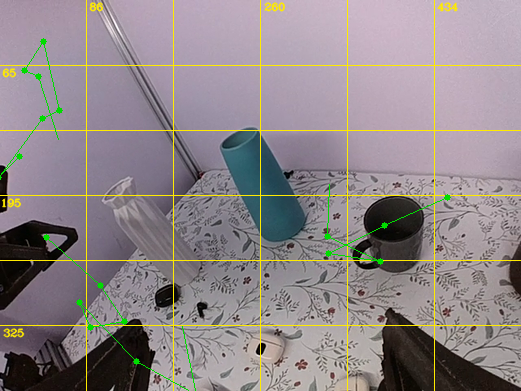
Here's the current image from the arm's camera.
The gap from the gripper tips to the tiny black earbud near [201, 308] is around 17 inches.
